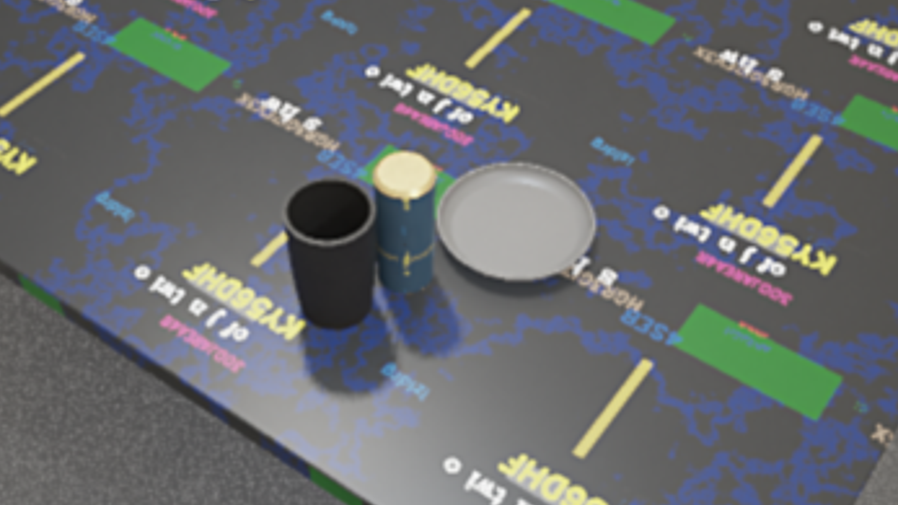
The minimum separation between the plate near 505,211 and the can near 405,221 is 1.7 cm.
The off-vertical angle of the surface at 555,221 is 90°.
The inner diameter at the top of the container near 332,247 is 7.1 cm.
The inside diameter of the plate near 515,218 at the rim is 14.5 cm.
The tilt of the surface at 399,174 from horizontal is 1°.
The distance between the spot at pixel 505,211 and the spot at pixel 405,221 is 17.2 cm.
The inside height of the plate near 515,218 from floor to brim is 1.3 cm.
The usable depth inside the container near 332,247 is 11.5 cm.
